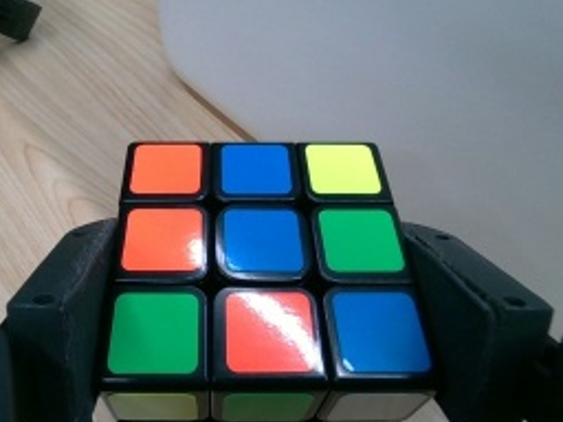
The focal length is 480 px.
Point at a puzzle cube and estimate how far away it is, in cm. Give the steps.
Position in the image: (267, 354)
Endpoints: (108, 303), (416, 303)
Size in pixels = 416 - 108 = 308 px
Real size: about 5.6 cm
Depth = focal length * real size / size in pixels = 480 * 5.6 / 308 = 8.7 cm
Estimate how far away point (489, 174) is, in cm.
13.9
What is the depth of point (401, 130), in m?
0.15
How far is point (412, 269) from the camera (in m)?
0.09
